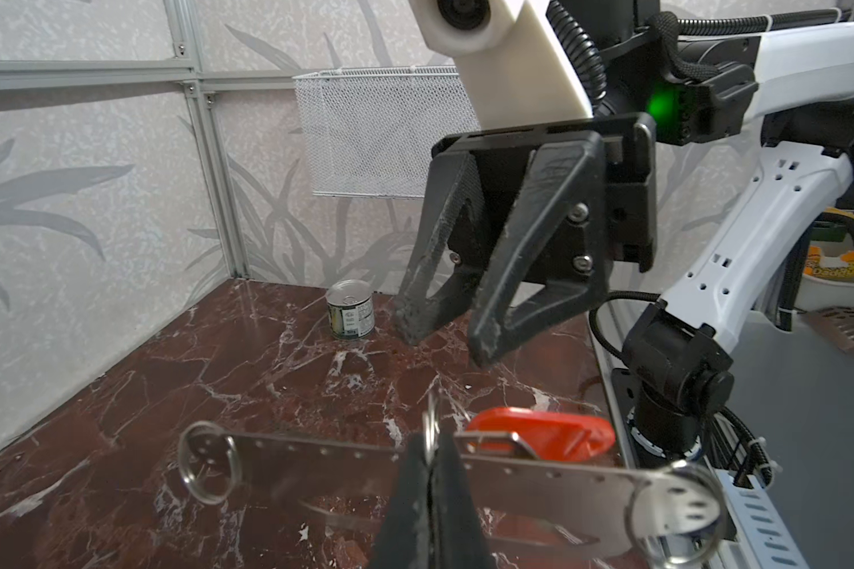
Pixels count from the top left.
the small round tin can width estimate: 6.6 centimetres
